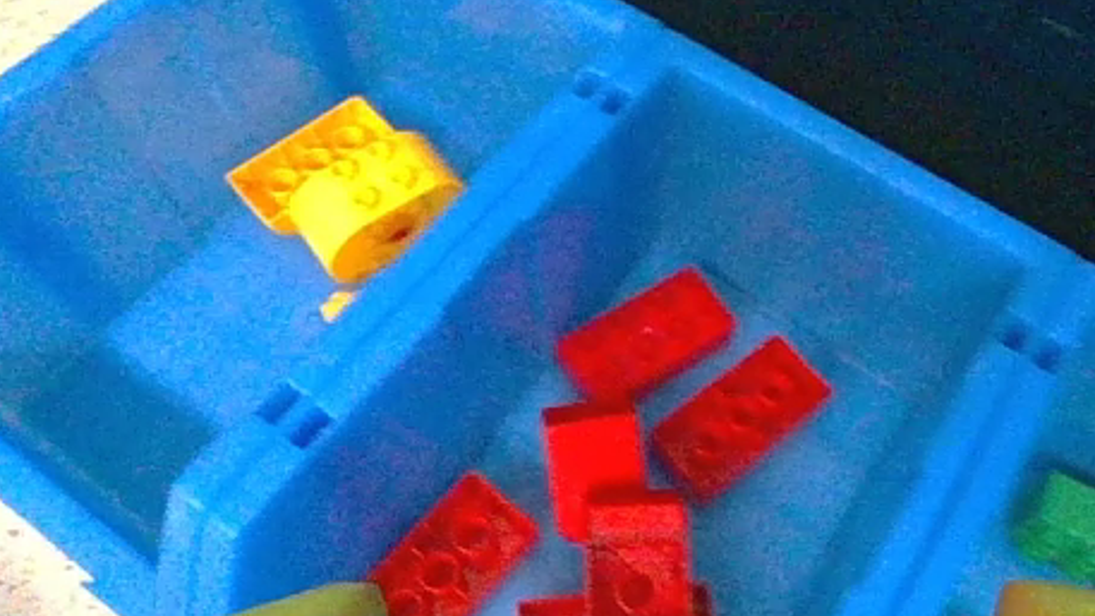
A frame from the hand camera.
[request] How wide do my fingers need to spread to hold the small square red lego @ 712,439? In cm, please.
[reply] 3.1 cm
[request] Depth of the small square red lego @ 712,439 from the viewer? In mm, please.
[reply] 340 mm
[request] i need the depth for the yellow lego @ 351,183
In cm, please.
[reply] 36.1 cm
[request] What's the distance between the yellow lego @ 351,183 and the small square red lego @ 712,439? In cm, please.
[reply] 17.0 cm
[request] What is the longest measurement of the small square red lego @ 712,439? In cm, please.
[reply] 6.6 cm
